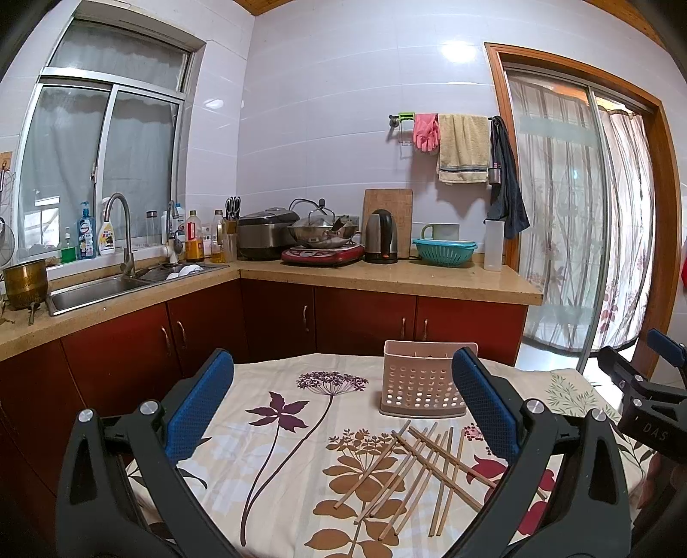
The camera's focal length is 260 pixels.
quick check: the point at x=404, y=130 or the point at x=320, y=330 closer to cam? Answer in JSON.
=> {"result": "point at x=320, y=330"}
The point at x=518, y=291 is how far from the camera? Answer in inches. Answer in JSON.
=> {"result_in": 26}
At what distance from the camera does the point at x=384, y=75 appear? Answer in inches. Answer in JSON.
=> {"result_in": 46}
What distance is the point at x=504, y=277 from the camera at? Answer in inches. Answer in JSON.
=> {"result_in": 34}
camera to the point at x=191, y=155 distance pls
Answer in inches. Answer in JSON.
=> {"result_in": 51}
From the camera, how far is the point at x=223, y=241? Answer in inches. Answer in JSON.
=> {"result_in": 47}
